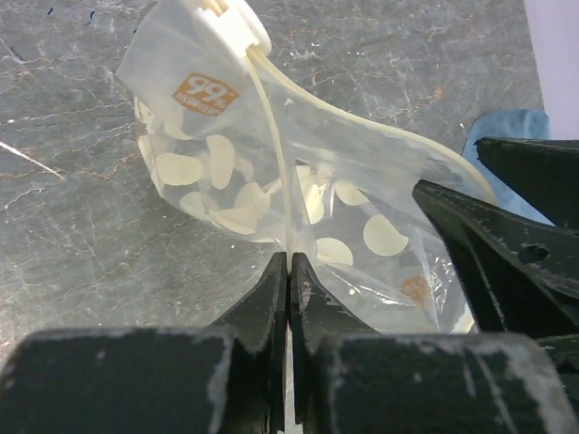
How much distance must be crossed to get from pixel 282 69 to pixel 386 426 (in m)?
0.374

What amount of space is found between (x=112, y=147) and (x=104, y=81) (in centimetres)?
5.3

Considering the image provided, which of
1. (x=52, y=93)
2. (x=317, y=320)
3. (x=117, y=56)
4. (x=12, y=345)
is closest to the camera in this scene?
(x=317, y=320)

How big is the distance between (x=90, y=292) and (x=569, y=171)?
0.294m

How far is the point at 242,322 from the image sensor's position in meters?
0.082

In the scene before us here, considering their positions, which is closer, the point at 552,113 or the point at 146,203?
the point at 146,203

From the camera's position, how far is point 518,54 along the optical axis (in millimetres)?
580

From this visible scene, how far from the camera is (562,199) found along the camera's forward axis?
0.506ft

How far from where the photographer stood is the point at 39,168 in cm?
26.0

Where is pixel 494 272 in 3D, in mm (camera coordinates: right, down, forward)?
(79, 22, 139)

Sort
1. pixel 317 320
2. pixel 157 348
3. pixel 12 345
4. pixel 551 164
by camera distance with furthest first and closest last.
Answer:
pixel 12 345 → pixel 551 164 → pixel 317 320 → pixel 157 348

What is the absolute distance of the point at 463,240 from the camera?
150mm

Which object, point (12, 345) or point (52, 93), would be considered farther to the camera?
point (52, 93)

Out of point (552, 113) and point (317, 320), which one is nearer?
point (317, 320)

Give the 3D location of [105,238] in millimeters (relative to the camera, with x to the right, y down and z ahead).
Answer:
(-137, 16, 275)

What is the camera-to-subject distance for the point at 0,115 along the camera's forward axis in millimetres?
252

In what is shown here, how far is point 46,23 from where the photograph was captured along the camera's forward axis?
10.65 inches

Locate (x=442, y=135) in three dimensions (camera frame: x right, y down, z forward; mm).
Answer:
(198, -105, 470)

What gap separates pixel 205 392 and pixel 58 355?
1.4 cm

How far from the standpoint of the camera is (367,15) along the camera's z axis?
16.84 inches

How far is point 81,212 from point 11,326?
3.38 inches

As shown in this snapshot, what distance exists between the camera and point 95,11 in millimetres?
287

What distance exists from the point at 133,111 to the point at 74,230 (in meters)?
0.103
